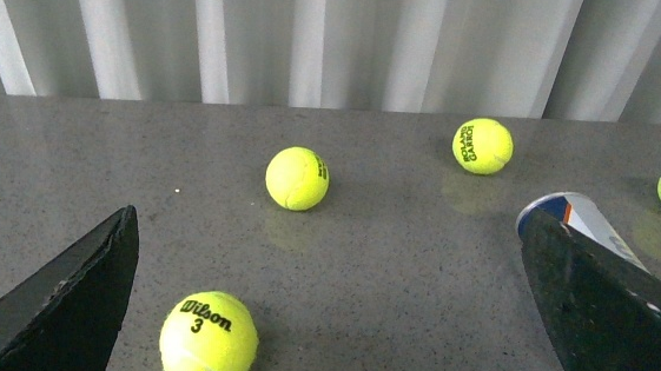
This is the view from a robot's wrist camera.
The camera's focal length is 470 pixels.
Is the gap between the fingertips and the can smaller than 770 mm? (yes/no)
yes
